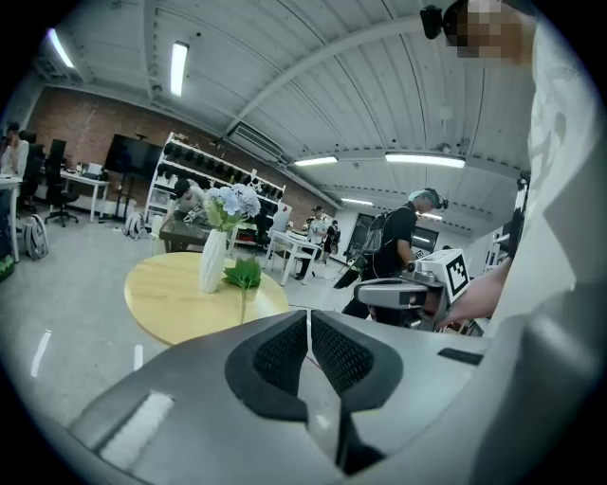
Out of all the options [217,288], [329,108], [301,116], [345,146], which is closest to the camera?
[217,288]

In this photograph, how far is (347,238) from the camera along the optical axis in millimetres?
4962

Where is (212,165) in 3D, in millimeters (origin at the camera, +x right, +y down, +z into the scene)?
(-1952, -1589, 2513)

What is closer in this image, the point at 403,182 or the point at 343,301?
the point at 343,301

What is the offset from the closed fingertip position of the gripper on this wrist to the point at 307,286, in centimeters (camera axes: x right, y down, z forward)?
(3.1, 82.5, 254.4)

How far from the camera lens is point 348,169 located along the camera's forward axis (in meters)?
3.500

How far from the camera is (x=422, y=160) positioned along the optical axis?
1559 millimetres

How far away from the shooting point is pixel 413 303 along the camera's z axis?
6.75 inches

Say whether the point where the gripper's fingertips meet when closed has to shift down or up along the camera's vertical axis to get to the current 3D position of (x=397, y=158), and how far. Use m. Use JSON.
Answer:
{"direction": "up", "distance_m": 1.319}

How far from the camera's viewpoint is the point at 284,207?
4163 millimetres

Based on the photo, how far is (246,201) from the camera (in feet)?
1.189

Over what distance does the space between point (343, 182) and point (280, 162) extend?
2.111 metres

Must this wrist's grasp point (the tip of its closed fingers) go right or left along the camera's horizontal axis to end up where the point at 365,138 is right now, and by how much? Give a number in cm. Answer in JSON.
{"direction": "right", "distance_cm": 106.1}

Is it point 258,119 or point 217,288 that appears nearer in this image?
point 217,288

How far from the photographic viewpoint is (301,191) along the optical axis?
507.7 cm

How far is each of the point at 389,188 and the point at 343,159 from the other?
176.4cm

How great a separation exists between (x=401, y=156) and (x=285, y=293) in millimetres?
2726

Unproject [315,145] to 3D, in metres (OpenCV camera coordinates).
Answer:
(0.221, -2.188, 2.939)

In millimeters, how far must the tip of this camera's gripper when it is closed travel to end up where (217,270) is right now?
420

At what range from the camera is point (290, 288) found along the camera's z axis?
92.23 inches

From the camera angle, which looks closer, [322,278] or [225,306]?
[225,306]

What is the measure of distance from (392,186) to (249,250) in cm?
418.8

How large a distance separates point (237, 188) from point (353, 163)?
350.8 cm

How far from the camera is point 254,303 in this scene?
469mm

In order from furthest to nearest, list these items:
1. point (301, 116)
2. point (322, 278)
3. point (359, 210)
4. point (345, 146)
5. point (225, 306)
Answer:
point (359, 210), point (322, 278), point (345, 146), point (301, 116), point (225, 306)

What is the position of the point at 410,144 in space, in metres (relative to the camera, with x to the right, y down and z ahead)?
(1.704, -1.573, 1.773)

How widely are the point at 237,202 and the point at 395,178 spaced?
3.808 m
